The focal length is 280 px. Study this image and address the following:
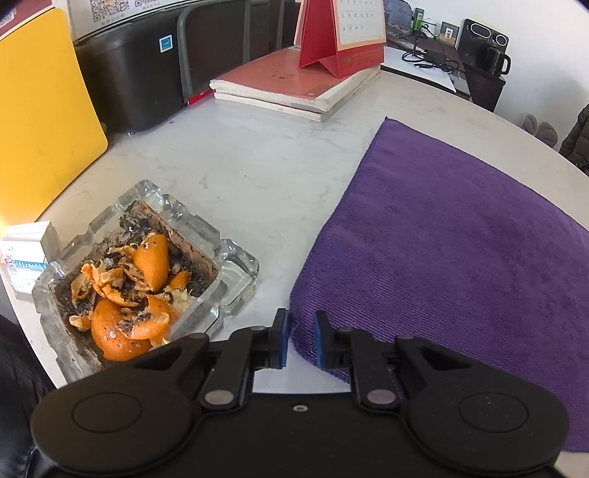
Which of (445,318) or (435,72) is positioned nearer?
(445,318)

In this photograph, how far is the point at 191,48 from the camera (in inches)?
10.31

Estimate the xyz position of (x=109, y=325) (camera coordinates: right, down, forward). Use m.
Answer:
(-0.114, 0.044, 0.130)

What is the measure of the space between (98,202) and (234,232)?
6.71 inches

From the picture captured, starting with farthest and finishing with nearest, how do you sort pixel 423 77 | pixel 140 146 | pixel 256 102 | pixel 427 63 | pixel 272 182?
pixel 427 63 → pixel 423 77 → pixel 256 102 → pixel 140 146 → pixel 272 182

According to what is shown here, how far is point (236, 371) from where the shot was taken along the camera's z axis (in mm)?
71

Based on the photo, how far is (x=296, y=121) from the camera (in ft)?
1.02

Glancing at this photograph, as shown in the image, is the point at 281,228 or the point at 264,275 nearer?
the point at 264,275

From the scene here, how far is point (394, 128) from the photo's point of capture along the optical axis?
30.5cm

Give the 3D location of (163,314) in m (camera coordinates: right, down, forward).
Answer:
(-0.072, 0.032, 0.128)

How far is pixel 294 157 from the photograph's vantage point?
0.27 meters

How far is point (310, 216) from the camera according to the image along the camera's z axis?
222mm

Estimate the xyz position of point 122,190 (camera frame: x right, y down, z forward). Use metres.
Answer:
(-0.189, -0.065, 0.241)

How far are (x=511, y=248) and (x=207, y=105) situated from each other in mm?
420

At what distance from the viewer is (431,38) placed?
109.0 centimetres

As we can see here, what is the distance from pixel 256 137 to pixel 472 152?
282mm

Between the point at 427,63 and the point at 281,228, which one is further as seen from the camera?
the point at 427,63

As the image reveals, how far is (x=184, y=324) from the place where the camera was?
0.13 m

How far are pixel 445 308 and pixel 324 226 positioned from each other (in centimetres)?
11.0

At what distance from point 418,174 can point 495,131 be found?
10.64 inches

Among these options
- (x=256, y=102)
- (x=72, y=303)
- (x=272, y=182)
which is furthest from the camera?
(x=256, y=102)

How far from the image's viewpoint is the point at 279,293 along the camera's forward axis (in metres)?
0.18

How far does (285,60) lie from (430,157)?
0.964 feet
